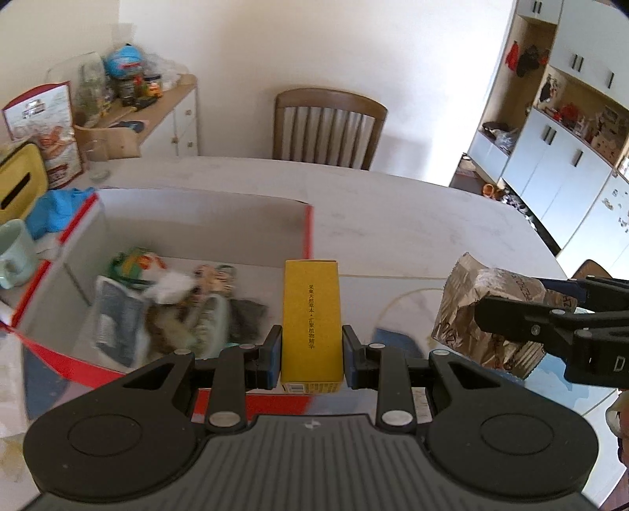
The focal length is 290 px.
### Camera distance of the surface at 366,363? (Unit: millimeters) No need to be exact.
Its depth is about 103 millimeters.

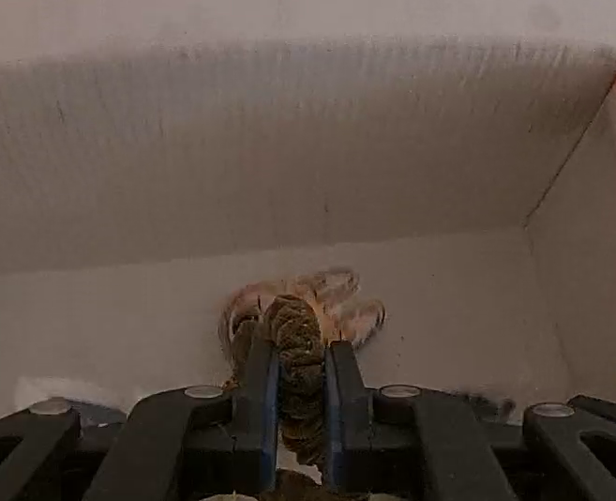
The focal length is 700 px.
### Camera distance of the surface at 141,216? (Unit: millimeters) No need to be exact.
Its depth is about 249 millimeters.

